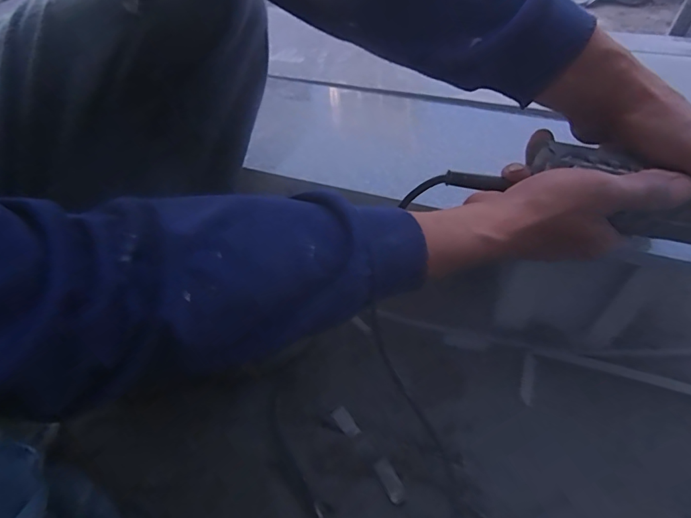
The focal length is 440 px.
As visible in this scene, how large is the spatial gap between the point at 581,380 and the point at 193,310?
0.483 meters

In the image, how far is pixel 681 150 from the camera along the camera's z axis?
0.958 ft

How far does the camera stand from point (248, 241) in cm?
25.4

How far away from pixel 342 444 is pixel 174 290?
0.362 m

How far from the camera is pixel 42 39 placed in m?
0.350

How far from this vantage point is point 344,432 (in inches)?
20.67

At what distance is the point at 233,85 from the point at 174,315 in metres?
0.266

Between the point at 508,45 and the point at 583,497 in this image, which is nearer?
the point at 508,45

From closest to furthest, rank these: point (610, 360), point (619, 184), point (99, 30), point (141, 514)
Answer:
point (619, 184) → point (99, 30) → point (141, 514) → point (610, 360)

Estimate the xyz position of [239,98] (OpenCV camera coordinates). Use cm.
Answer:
(-10.3, -15.4, 42.3)

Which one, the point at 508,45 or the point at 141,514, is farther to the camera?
the point at 141,514

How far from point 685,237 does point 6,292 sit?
1.378ft

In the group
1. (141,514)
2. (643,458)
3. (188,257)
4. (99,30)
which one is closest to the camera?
(188,257)

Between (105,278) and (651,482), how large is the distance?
0.558 meters

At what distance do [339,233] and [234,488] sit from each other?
1.230ft

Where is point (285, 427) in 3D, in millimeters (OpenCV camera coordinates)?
(-72, 201, 525)

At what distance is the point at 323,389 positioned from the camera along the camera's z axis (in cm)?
56.2

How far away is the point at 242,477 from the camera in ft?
1.639

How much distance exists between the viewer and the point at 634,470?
1.552 feet

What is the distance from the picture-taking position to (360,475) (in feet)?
1.620

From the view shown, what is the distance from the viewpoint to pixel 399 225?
28.1 centimetres

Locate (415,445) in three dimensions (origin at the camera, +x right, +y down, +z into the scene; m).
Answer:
(0.081, 0.216, 0.507)

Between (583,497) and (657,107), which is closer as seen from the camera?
(657,107)
